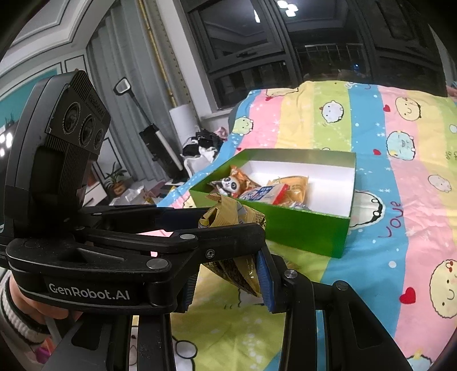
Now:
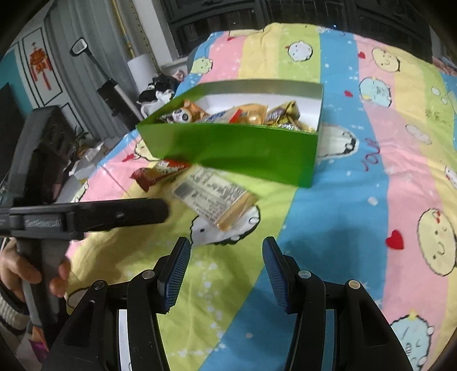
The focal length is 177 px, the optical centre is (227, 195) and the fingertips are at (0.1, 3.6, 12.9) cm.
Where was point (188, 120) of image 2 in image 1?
[237, 188]
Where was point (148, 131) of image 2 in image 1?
[200, 196]
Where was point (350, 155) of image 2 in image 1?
[377, 222]
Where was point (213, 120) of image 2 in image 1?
[261, 195]
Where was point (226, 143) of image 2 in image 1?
[273, 219]
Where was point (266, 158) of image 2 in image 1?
[306, 234]
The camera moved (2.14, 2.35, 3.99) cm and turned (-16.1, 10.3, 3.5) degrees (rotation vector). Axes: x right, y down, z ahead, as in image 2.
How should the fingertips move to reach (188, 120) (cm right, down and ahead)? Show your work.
In image 1: (237, 188)
Lens distortion: too large to triangulate
Depth ≈ 27.8 cm
Right of the camera ≈ -6.6 cm
Down from the camera ≈ -12.9 cm
From the fingertips = (right, down, depth) − fingertips = (-6.6, -12.9, 27.8) − (0.1, 3.6, 12.9) = (-6.7, -16.5, 14.9) cm
Would the fingertips close on that exact spot? no
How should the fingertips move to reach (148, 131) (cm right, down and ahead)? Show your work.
In image 1: (200, 196)
Lens distortion: too large to triangulate
Depth ≈ 24.1 cm
Right of the camera ≈ -12.1 cm
Down from the camera ≈ -9.8 cm
From the fingertips = (right, down, depth) − fingertips = (-12.1, -9.8, 24.1) − (0.1, 3.6, 12.9) = (-12.2, -13.4, 11.2) cm
Would the fingertips close on that exact spot? no
